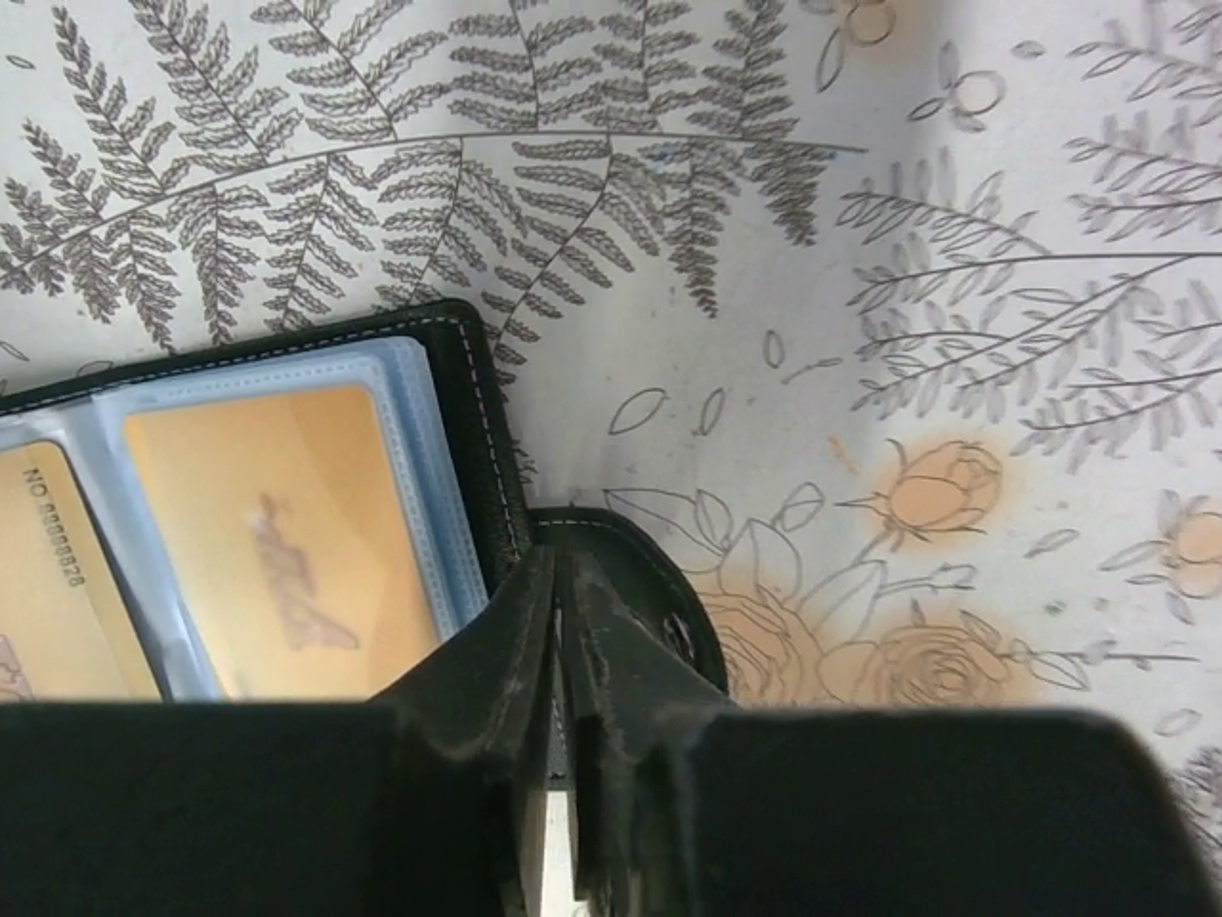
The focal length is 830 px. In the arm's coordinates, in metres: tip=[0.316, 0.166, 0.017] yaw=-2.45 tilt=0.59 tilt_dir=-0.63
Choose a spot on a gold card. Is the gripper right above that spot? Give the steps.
Gold card: at (264, 469)
Where the gripper would land: (563, 555)
Offset right in the image ≈ -0.054 m
Offset up in the image ≈ 0.018 m
Image right, in the arm's axes = (cos(yaw), sin(yaw)) = (cos(-2.45), sin(-2.45)) = (-0.770, -0.638)
Image up, in the arm's axes = (-sin(yaw), cos(yaw)) = (0.638, -0.770)
Move = offset right * image right + offset up * image up = -0.054 * (-0.770, -0.638) + 0.018 * (0.638, -0.770) = (0.053, 0.021) m
New position = tip + move = (0.316, 0.166) + (0.053, 0.021) = (0.369, 0.187) m
Distance to move = sqrt(0.053^2 + 0.021^2) = 0.057 m
Lined up (within 0.02 m)? 0.057 >= 0.02, so no
